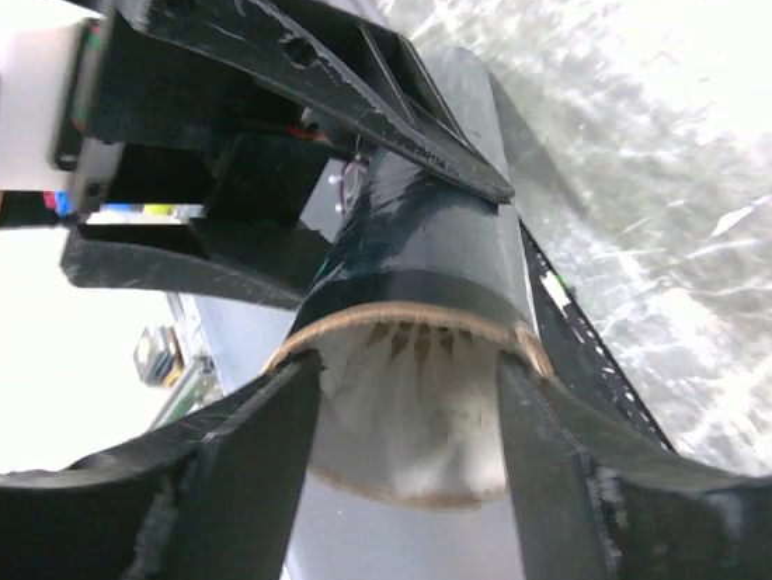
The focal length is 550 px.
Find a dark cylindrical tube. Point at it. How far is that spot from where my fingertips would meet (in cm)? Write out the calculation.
Where the fingertips would meet: at (404, 363), depth ≈ 14.9 cm
Dark cylindrical tube: at (416, 304), depth ≈ 11.4 cm
Ahead = object depth − fingertip depth = 11.4 − 14.9 = -3.5 cm
Right of the fingertips ≈ 0.4 cm
Down from the fingertips ≈ -1.7 cm
Total distance = √(ahead² + right² + down²) = √((-3.5)² + 0.4² + (-1.7)²) = 3.9 cm
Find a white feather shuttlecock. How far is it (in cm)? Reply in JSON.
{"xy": [409, 431], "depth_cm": 15.0}
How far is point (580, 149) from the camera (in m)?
0.411
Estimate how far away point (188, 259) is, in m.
0.190
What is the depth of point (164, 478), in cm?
6.9
